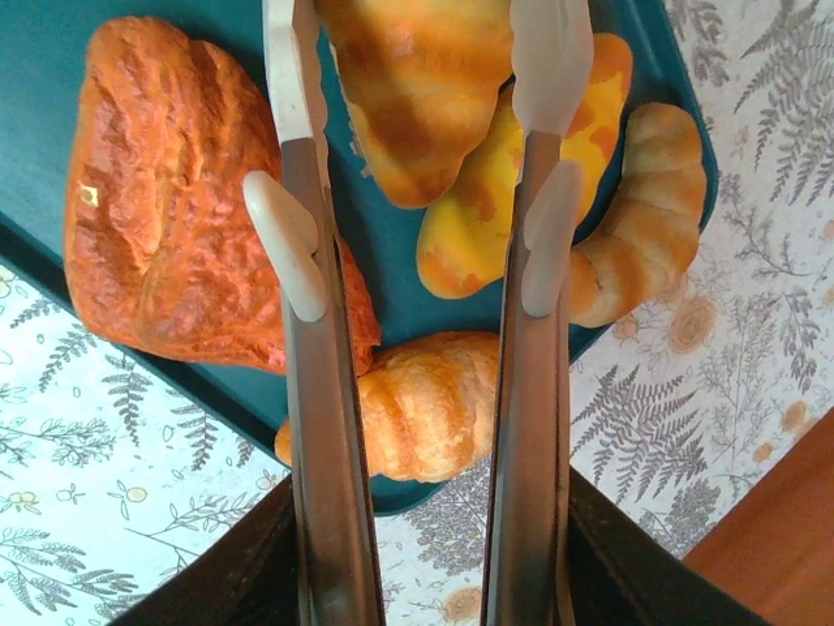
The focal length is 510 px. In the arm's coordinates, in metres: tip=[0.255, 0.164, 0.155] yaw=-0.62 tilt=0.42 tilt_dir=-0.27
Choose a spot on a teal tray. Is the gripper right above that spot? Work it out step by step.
Teal tray: at (44, 35)
Spot straight below the gripper: (429, 487)
Offset right in the picture ≈ -0.071 m
Offset up in the picture ≈ 0.097 m
Picture right, in the arm's axes = (cos(yaw), sin(yaw)) = (cos(-0.62), sin(-0.62)) = (0.814, -0.581)
Picture up, in the arm's axes = (-sin(yaw), cos(yaw)) = (0.581, 0.814)
Move = offset right × picture right + offset up × picture up = -0.071 × (0.814, -0.581) + 0.097 × (0.581, 0.814) = (-0.001, 0.120) m
Target = tip + move = (0.255, 0.164) + (-0.001, 0.120) = (0.254, 0.284) m
Distance to move = √((-0.001)² + 0.120²) = 0.120 m
Lined up (within 0.02 m)? 0.120 ≥ 0.02, so no
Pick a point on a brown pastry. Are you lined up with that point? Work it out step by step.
Brown pastry: at (172, 279)
Spot straight below the gripper: (429, 487)
Offset right in the picture ≈ -0.045 m
Offset up in the picture ≈ 0.023 m
Picture right, in the arm's axes = (cos(yaw), sin(yaw)) = (cos(-0.62), sin(-0.62)) = (0.814, -0.581)
Picture up, in the arm's axes = (-sin(yaw), cos(yaw)) = (0.581, 0.814)
Move = offset right × picture right + offset up × picture up = -0.045 × (0.814, -0.581) + 0.023 × (0.581, 0.814) = (-0.023, 0.045) m
Target = tip + move = (0.255, 0.164) + (-0.023, 0.045) = (0.232, 0.209) m
Distance to move = √((-0.023)² + 0.045²) = 0.051 m
Lined up (within 0.02 m)? 0.051 ≥ 0.02, so no
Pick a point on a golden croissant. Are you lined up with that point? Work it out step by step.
Golden croissant: at (424, 65)
Spot straight below the gripper: (429, 487)
Offset right in the picture ≈ 0.033 m
Offset up in the picture ≈ 0.083 m
Picture right, in the arm's axes = (cos(yaw), sin(yaw)) = (cos(-0.62), sin(-0.62)) = (0.814, -0.581)
Picture up, in the arm's axes = (-sin(yaw), cos(yaw)) = (0.581, 0.814)
Move = offset right × picture right + offset up × picture up = 0.033 × (0.814, -0.581) + 0.083 × (0.581, 0.814) = (0.075, 0.048) m
Target = tip + move = (0.255, 0.164) + (0.075, 0.048) = (0.330, 0.212) m
Distance to move = √(0.075² + 0.048²) = 0.089 m
Lined up (within 0.02 m)? 0.089 ≥ 0.02, so no
